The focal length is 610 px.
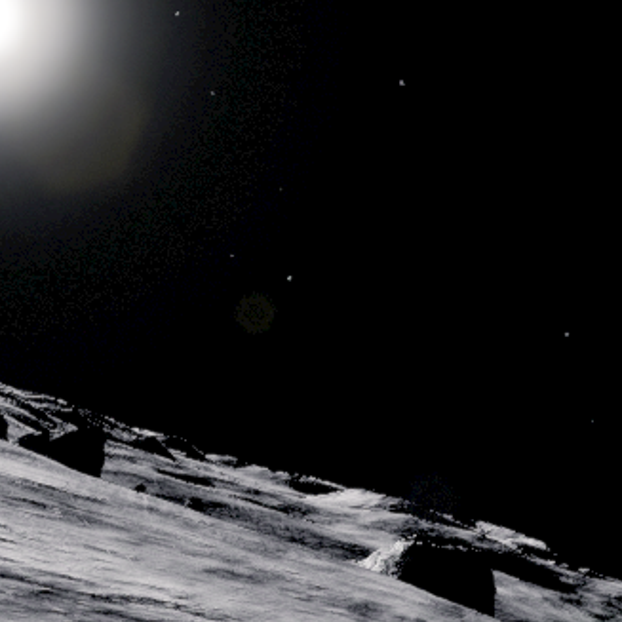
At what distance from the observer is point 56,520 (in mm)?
29822

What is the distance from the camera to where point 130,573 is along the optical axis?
22608 mm

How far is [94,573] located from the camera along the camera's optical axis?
2068 cm

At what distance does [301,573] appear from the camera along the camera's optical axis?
3814cm

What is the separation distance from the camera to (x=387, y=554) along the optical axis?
59844 millimetres

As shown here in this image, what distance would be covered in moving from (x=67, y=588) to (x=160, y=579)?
6.52 metres

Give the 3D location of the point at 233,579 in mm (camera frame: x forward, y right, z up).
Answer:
(28773, -3873, -13604)

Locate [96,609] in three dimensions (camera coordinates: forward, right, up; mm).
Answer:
(16067, -5969, -8441)

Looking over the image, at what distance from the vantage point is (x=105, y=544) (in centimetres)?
2738

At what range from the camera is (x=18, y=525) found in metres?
25.5

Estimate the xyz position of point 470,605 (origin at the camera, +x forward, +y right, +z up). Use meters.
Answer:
(54.32, 15.34, -28.70)

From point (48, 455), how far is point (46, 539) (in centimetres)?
5511

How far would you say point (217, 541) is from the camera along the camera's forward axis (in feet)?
136

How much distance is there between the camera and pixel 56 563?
66.9 ft

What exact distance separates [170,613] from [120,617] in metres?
2.48
